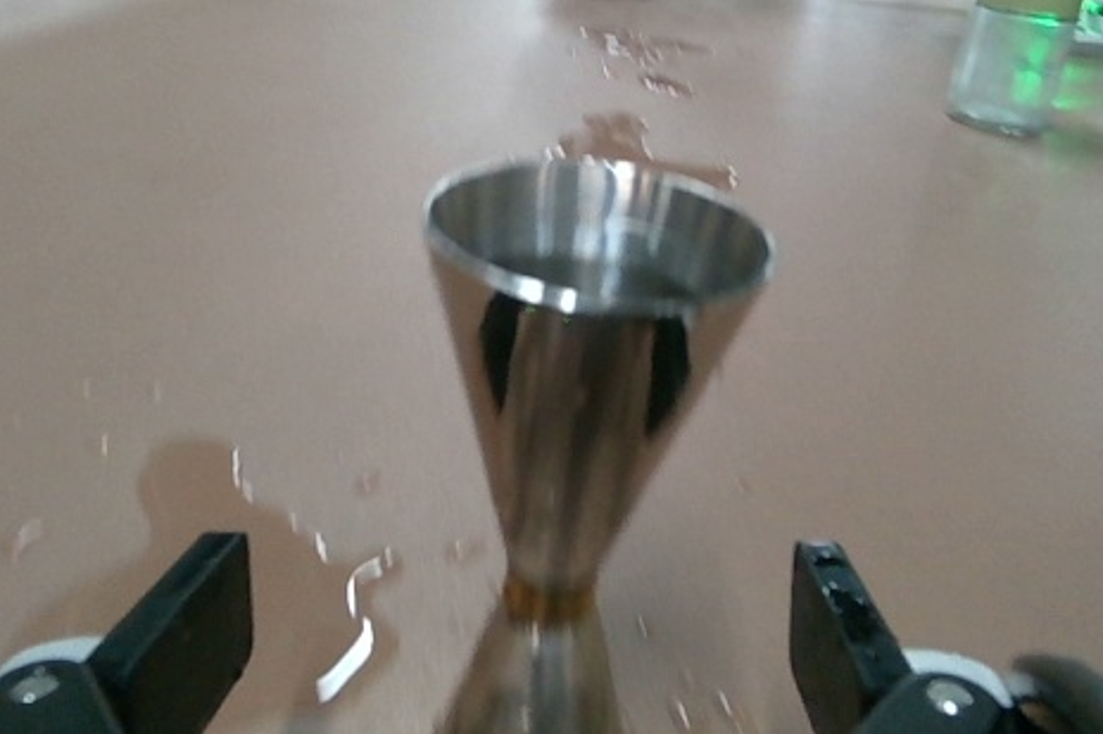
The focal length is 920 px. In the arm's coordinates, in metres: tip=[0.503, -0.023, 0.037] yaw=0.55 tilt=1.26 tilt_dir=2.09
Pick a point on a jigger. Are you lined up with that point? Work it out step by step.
Jigger: pixel (638, 252)
Going straight down, the gripper lands at: (522, 586)
Error right in the image: about 0.014 m
Error up in the image: about 0.003 m
Image right, in the arm's axes = (cos(yaw), sin(yaw)) = (cos(0.55), sin(0.55)) = (0.853, 0.523)
Image up, in the arm's axes = (-sin(yaw), cos(yaw)) = (-0.523, 0.853)
Move = error right * image right + error up * image up = 0.014 * (0.853, 0.523) + 0.003 * (-0.523, 0.853) = (0.010, 0.010) m
Goal = tip + move = (0.503, -0.023) + (0.010, 0.010) = (0.513, -0.013) m
Length of the move = sqrt(0.010^2 + 0.010^2) = 0.014 m
Lined up (within 0.02 m)? 0.014 < 0.02, so yes
